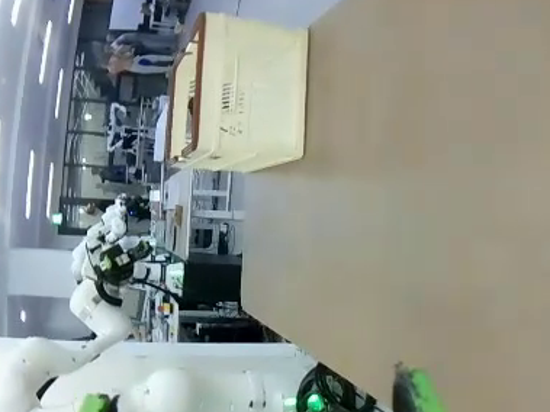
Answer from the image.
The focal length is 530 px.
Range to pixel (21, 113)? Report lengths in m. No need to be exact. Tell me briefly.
Maybe 4.9 meters.
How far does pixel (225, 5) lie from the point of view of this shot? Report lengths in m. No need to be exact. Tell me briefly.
Roughly 4.9 meters from the viewpoint.
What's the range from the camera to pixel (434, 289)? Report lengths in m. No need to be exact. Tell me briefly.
About 0.6 meters from the camera.
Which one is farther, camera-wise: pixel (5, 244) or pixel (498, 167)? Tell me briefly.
Pixel (5, 244), it's more distant.
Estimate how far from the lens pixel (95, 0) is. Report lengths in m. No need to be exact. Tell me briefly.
Somewhere near 5.5 meters.
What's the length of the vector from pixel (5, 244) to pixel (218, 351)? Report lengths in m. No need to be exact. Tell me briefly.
Best guess: 3.9 meters.
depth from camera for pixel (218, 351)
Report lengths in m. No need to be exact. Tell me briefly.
The camera is 2.2 meters from pixel (218, 351).
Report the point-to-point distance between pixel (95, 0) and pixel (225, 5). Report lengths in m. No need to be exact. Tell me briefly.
Around 1.7 meters, point to point.
